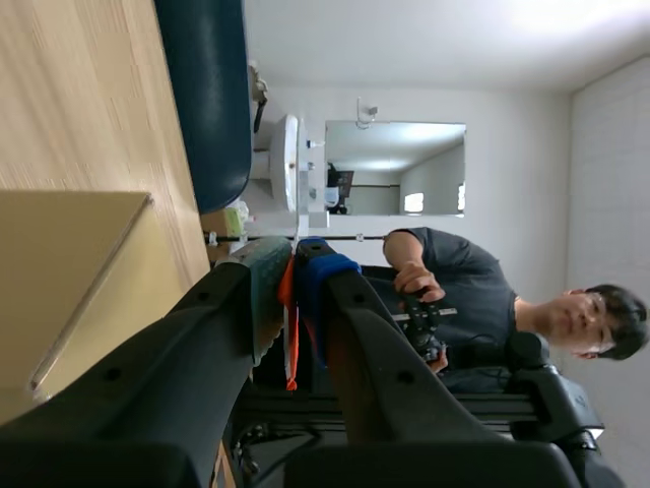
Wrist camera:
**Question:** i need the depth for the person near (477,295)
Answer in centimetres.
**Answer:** 101.7 centimetres

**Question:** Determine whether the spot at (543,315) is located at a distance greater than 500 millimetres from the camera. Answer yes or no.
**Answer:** Yes

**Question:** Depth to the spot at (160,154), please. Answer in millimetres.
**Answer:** 430 millimetres

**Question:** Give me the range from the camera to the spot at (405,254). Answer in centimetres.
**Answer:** 97.8 centimetres

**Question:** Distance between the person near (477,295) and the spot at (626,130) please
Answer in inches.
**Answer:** 65.3 inches

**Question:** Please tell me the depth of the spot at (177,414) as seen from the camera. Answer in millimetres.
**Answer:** 69 millimetres

